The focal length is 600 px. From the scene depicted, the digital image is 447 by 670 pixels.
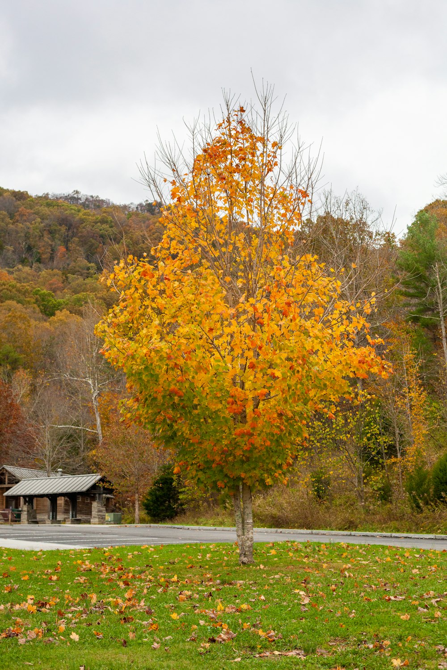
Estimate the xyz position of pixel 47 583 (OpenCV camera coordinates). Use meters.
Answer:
(-2.51, 3.55, 8.63)

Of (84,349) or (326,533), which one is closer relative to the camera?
(326,533)

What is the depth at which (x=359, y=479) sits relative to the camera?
864 inches

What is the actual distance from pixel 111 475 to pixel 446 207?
31.0 m

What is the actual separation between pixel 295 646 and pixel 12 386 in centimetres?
5125

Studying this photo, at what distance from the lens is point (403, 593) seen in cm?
691

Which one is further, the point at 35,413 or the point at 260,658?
the point at 35,413

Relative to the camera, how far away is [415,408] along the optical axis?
22.2m

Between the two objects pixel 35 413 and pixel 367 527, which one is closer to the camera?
pixel 367 527

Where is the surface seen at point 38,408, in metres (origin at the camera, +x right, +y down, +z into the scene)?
(-15.14, 6.01, 49.38)

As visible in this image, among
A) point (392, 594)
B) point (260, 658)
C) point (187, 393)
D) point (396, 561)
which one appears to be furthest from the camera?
point (396, 561)

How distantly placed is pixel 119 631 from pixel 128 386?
11.5 ft

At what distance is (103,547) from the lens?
1575 centimetres

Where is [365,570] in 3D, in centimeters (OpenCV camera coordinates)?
(210, 348, 892)

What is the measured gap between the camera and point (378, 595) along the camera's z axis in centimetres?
688

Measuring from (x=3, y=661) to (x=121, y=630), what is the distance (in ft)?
4.12

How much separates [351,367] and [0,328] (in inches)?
2031

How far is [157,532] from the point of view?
23.7m

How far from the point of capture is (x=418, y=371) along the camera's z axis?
89.6ft

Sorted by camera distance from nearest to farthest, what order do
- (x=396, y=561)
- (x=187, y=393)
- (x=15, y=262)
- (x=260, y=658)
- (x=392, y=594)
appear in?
(x=260, y=658)
(x=392, y=594)
(x=187, y=393)
(x=396, y=561)
(x=15, y=262)

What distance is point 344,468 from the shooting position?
22656 mm

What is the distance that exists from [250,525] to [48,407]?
4117 cm

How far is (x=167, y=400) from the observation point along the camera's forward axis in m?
8.60
